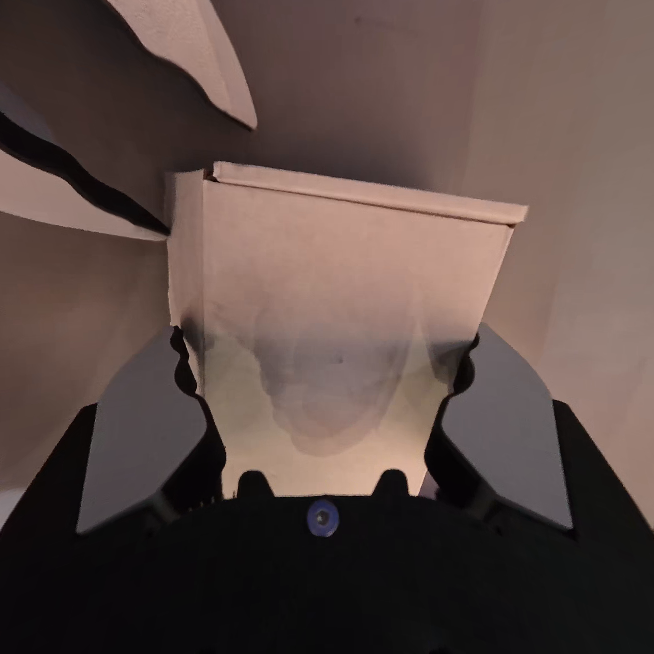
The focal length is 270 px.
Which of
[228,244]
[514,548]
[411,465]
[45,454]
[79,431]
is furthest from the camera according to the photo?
[45,454]

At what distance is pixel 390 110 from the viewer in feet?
0.424

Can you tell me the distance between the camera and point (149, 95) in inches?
4.83

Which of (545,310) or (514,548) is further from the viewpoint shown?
(545,310)

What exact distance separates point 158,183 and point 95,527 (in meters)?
0.142

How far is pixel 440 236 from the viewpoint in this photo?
9.1 cm

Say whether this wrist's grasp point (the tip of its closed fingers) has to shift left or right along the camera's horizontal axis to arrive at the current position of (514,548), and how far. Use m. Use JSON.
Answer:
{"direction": "right", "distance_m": 0.034}

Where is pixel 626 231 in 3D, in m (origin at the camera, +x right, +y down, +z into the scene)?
(0.168, -0.054, 0.154)

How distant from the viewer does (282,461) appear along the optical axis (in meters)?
0.130

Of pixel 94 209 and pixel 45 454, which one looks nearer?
pixel 94 209

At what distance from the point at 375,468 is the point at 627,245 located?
18.9cm

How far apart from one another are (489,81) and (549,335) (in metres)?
0.145

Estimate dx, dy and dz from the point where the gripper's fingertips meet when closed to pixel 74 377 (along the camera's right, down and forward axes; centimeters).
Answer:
(-15.5, 3.8, 2.5)

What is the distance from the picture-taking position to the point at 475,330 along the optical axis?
104 mm

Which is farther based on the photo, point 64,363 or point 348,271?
point 64,363

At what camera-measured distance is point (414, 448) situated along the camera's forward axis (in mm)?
127

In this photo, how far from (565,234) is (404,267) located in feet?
0.411

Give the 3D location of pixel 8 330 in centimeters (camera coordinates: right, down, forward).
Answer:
(-18.3, 0.2, 15.7)

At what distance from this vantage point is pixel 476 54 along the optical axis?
123 millimetres

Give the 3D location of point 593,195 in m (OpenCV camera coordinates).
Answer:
(0.142, -0.070, 0.147)

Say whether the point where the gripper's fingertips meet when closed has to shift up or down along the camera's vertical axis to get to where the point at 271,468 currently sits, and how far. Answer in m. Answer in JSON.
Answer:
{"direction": "down", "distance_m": 0.075}

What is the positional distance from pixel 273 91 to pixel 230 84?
39 millimetres

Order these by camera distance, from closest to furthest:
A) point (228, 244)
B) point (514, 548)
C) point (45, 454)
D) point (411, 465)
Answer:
point (514, 548), point (228, 244), point (411, 465), point (45, 454)

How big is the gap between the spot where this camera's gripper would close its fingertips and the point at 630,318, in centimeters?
19.5

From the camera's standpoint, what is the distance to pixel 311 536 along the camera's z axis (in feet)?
0.158

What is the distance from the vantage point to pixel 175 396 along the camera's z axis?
8.1 cm
